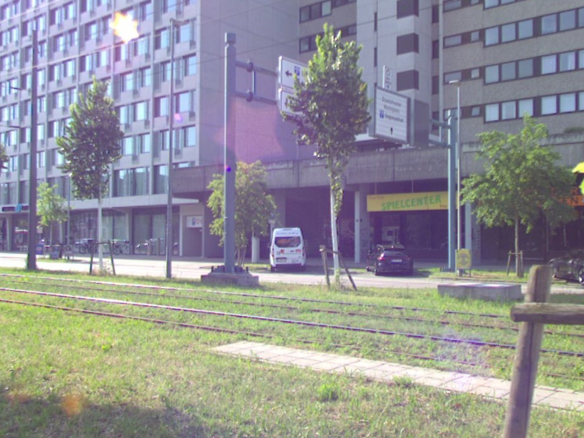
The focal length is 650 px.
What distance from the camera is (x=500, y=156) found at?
96.6 feet

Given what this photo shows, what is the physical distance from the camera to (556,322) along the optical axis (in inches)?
414

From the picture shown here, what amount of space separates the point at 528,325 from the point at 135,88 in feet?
165

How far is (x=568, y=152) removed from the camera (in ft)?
105

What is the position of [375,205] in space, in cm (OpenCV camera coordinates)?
(518, -81, 4071)

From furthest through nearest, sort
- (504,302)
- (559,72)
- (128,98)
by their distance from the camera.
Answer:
(128,98), (559,72), (504,302)

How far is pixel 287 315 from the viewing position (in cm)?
1164

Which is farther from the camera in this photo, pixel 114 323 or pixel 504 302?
pixel 504 302

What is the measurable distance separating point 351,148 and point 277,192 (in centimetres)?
2800

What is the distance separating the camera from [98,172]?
23784mm

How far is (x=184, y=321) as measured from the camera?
35.5 ft

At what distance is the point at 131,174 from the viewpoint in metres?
56.7

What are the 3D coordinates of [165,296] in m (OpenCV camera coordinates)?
(-2.93, 1.75, 14.96)

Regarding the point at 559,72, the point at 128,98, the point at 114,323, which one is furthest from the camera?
the point at 128,98

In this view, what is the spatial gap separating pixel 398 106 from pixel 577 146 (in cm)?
1082

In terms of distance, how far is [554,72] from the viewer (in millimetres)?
45369

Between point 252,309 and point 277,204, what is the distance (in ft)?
112

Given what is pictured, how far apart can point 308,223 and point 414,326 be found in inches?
1990

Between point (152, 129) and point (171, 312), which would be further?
point (152, 129)

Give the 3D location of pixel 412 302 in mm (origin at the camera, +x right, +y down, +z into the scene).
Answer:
(2589, 1747, 14054)

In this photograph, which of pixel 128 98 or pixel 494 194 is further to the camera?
pixel 128 98

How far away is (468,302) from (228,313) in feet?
17.0

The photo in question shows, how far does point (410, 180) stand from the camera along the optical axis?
37.4m
